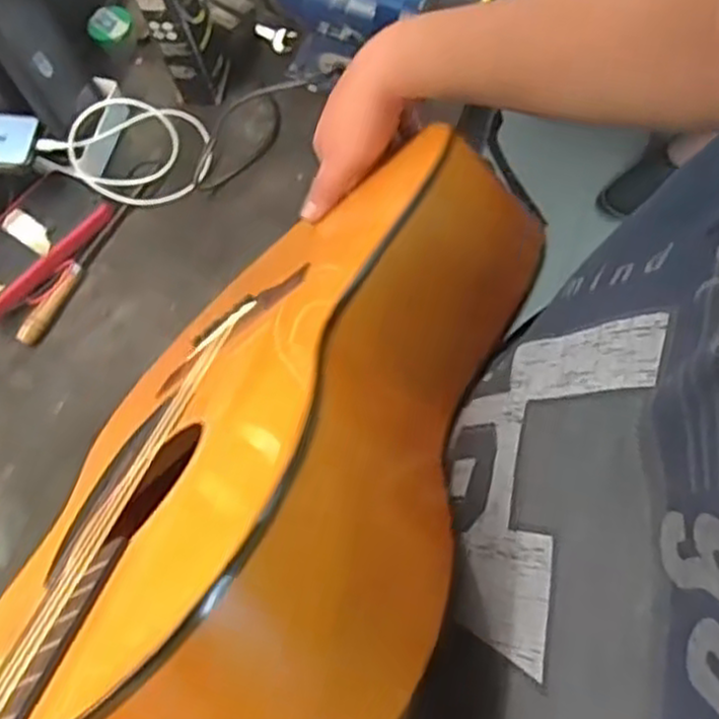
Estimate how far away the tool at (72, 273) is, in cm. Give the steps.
Edges: (120, 206), (29, 347)
Physical size across the view ≈ 17.5 cm
Size in pixels = √((120 - 29)² + (347 - 206)²) = 168 px
Focal length ≈ 770 px
Depth = focal length × physical size / size in pixels = 770 × 17.5 / 168 = 80.2 cm
